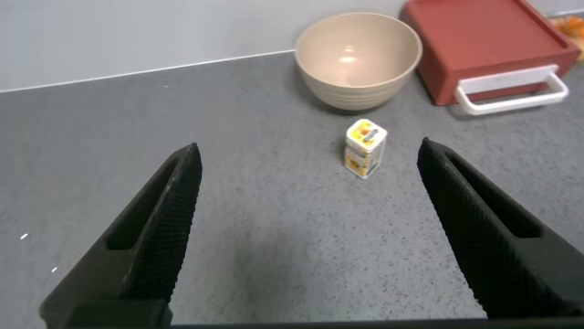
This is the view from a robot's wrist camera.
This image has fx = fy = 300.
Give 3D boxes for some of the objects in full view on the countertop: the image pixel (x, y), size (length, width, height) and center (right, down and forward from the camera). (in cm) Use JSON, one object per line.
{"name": "small yellow white box", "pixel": [365, 140], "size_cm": [4.9, 4.7, 7.9], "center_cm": [10.4, -1.4, 42.7]}

